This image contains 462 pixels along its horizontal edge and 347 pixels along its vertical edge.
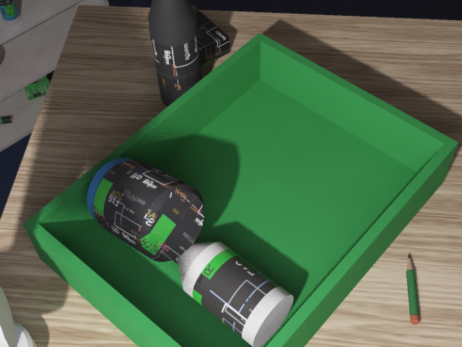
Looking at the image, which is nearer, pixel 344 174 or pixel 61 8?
pixel 344 174

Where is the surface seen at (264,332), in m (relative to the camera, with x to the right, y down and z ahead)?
(0.034, 0.162, 0.690)

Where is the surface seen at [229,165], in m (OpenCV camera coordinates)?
(-0.002, -0.011, 0.863)

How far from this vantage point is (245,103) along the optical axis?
927 mm

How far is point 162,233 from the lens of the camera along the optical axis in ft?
2.234

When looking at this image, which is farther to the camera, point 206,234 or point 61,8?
point 61,8

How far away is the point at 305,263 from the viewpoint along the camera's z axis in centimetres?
77.3

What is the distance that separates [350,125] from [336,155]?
47mm

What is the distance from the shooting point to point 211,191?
0.838 metres

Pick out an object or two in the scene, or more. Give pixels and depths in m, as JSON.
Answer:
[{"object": "pen", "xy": [412, 293], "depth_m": 0.739}, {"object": "bottle", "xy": [234, 290], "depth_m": 0.683}]

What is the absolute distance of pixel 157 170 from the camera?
716 millimetres

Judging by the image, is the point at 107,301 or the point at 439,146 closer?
the point at 107,301

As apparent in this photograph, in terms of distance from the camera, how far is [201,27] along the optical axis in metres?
0.982

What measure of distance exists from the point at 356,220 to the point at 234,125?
21.2cm

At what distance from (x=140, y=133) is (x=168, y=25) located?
0.134 meters

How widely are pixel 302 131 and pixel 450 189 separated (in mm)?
200

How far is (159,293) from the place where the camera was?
0.755 meters

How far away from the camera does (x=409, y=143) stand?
82.3 cm
